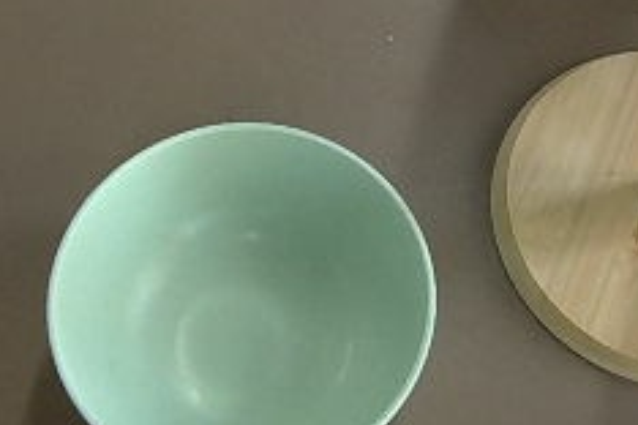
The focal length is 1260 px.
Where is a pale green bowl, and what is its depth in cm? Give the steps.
Position in the image: (241, 303)
Edge pixels: (47, 305), (434, 305)
Size in pixels = 434 - 47 = 387 px
Physical size ≈ 13.4 cm
Distance from the camera = focal length × physical size / size in pixels = 1260 × 13.4 / 387 = 43.6 cm
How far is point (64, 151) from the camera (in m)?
0.522
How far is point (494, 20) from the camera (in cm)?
57.2
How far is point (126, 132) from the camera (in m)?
0.529
